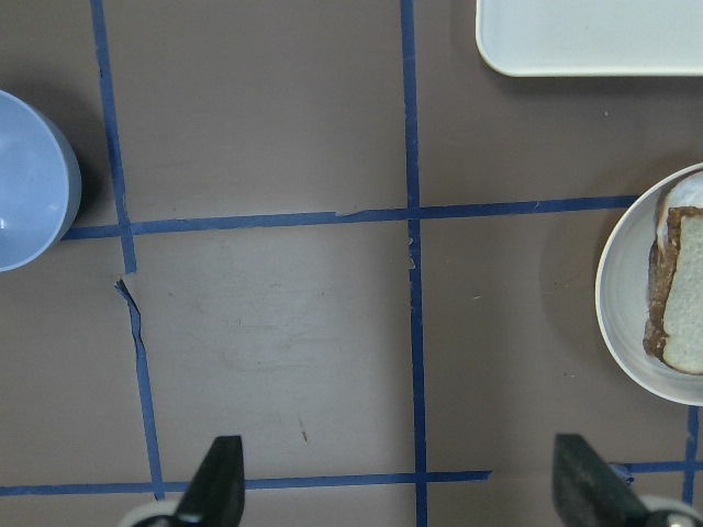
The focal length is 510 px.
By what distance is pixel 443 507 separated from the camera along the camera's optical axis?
46.5 centimetres

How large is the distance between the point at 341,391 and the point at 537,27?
1.101 ft

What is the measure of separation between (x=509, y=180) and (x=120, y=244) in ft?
1.07

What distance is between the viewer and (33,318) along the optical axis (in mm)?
441

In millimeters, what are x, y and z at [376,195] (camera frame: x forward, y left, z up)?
(418, -18, 57)

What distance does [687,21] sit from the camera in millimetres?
387

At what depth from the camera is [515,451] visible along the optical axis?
0.46 meters

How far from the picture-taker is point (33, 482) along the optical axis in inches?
18.46

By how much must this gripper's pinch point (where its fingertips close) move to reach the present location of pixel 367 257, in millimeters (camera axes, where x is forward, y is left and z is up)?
(267, 2, 64)

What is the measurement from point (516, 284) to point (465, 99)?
0.16 meters

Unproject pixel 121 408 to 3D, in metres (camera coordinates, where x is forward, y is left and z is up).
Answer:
(0.455, 0.208, -0.128)

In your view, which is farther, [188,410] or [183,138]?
[188,410]

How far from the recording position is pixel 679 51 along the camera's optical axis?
39.1cm

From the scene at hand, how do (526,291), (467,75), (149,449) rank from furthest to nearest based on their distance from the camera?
(149,449)
(526,291)
(467,75)

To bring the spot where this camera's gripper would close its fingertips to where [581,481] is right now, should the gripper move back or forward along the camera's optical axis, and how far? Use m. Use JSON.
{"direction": "back", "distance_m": 0.033}

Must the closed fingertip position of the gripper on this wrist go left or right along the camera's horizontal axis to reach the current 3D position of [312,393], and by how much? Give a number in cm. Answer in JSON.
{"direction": "left", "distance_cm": 4.9}

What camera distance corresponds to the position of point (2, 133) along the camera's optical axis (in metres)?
0.40

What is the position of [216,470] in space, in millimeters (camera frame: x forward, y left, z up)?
(126, 34, -51)

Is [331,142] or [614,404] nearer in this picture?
[331,142]

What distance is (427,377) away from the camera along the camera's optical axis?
444 millimetres

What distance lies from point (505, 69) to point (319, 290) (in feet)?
0.75

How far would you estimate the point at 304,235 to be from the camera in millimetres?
425

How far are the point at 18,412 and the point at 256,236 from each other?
0.27 m

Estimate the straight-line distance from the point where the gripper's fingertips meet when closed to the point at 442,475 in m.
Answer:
0.34

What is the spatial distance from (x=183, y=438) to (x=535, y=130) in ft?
1.32

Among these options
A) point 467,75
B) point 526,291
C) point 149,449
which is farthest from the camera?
point 149,449
